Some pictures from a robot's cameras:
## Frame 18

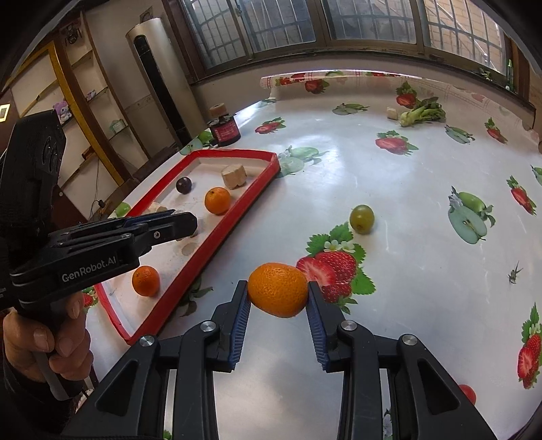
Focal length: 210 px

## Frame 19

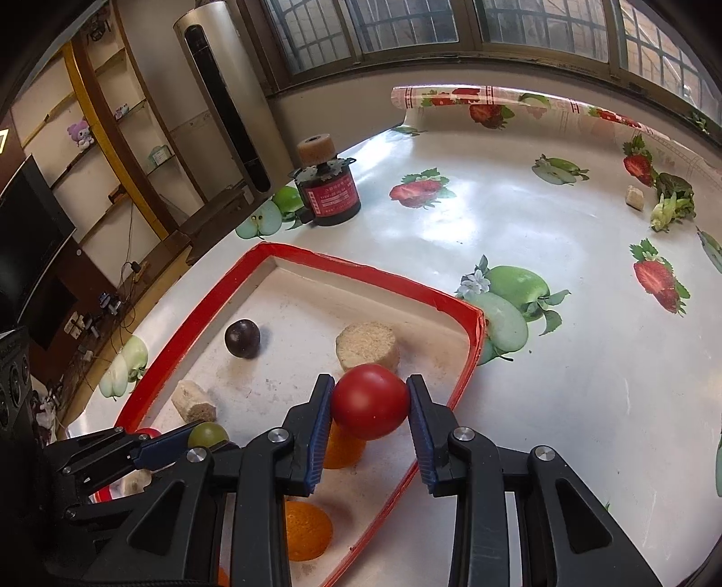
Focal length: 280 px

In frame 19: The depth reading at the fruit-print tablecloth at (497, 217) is 0.231 m.
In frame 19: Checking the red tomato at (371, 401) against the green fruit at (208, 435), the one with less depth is the red tomato.
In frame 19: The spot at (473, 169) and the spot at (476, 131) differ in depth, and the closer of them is the spot at (473, 169).
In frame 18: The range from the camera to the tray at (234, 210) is 0.229 m.
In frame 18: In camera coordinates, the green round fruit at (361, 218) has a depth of 0.187 m.
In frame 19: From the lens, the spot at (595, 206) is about 0.211 m away.
